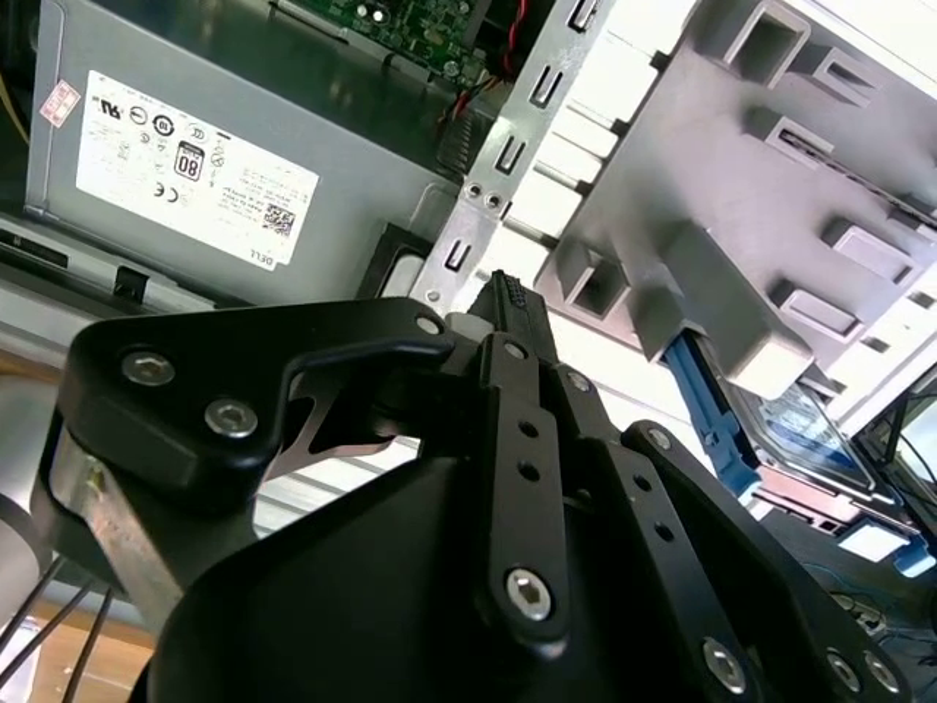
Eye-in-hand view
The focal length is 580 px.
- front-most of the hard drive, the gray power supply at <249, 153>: The gray power supply.
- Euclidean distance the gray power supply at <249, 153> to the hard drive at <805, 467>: 0.276 meters.
